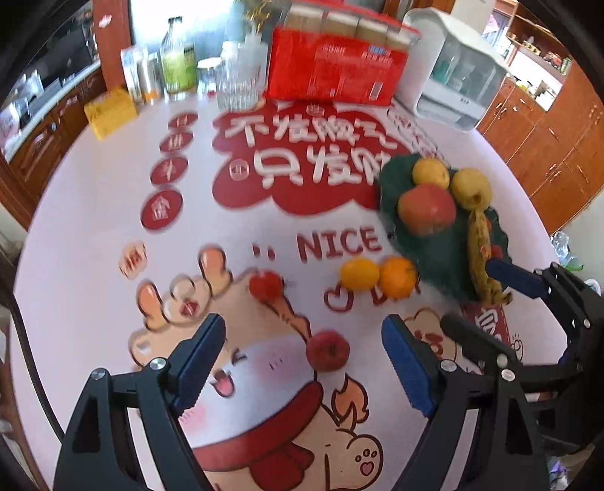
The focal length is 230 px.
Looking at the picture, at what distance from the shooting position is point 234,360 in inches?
6.81

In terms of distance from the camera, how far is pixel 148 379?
61mm

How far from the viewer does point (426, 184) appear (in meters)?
0.215

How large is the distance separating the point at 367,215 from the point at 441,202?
0.293ft

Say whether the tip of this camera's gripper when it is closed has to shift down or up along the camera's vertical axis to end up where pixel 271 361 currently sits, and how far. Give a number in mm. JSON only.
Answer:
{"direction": "down", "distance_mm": 52}

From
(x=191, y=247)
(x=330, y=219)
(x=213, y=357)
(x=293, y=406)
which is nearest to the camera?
(x=213, y=357)

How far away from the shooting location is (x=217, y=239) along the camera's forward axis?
0.220 meters

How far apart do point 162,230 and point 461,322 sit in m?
0.271

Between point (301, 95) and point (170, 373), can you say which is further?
point (301, 95)

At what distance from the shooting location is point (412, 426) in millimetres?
159

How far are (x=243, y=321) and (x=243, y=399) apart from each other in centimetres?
6.8

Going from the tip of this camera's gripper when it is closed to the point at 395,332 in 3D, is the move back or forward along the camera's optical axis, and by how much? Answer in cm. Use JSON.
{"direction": "back", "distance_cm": 3.3}

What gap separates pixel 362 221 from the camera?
256 millimetres

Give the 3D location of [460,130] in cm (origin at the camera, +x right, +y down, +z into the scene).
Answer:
(44.0, -34.5, 45.5)

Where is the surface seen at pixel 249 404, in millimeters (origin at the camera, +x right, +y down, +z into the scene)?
(-41, 121, 158)

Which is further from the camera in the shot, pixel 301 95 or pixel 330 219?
pixel 301 95

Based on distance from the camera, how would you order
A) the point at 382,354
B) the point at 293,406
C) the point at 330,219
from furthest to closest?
the point at 330,219, the point at 382,354, the point at 293,406

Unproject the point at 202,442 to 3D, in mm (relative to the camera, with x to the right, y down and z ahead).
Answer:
(-82, 156, 134)

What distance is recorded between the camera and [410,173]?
287mm

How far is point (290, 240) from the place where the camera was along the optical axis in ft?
0.759

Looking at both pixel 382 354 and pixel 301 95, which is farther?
pixel 301 95

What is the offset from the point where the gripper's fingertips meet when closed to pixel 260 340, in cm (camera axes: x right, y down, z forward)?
(-3.3, 3.6, 5.3)

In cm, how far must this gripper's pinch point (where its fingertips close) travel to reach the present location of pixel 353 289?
8.6

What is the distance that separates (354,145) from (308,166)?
0.100 metres

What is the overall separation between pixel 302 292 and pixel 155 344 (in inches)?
5.69

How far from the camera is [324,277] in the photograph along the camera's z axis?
0.716 feet

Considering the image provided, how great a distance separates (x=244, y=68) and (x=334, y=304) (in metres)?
0.422
